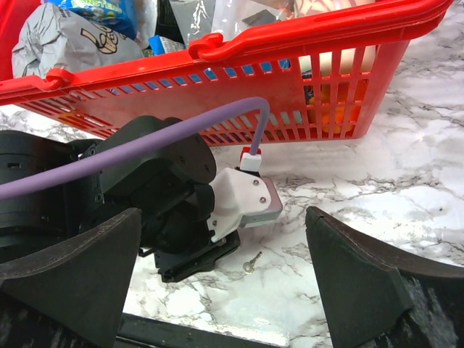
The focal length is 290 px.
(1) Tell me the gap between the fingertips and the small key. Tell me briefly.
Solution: roughly 25.4 cm
